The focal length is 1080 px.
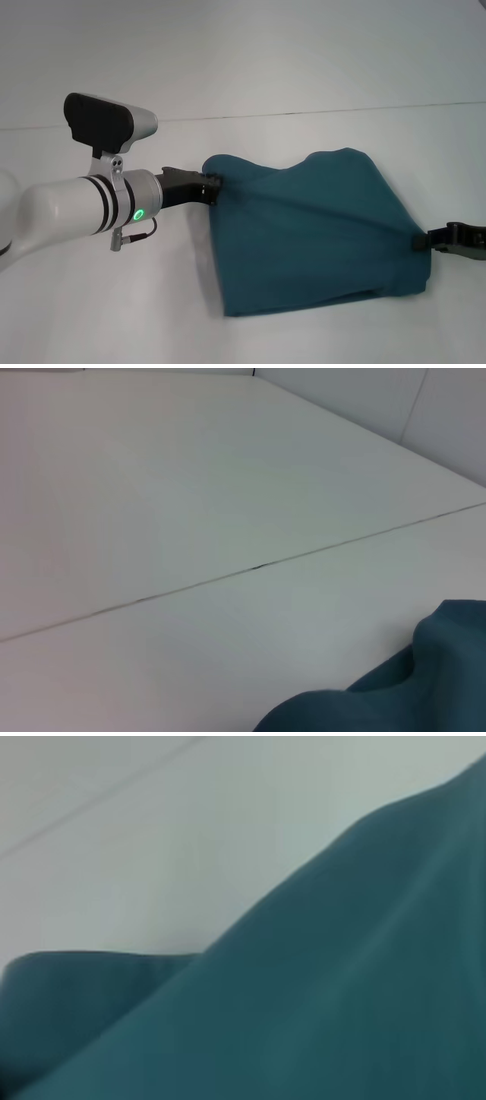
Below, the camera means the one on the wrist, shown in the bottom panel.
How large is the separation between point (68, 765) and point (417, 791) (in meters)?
0.29

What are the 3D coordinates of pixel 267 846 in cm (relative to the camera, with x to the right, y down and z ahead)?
(1.0, -2.8, 42.0)

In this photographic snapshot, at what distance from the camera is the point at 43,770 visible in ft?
2.09

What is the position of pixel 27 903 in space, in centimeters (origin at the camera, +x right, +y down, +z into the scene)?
(-10.9, -0.7, 57.1)

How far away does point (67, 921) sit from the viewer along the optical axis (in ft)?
1.73

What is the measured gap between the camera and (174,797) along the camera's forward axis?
0.50 m

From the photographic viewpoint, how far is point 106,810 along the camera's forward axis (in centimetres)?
54.9

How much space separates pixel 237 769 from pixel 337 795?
0.258 ft

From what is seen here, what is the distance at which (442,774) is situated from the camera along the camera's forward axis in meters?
0.36

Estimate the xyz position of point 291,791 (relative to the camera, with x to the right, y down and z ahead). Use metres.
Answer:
(0.019, -0.050, 0.426)

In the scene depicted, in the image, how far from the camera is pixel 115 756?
56.7 centimetres

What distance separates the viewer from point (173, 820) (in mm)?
489

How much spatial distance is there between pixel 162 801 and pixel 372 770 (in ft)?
0.47

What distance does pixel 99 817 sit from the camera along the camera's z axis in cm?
55.0

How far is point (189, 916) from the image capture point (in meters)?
0.44
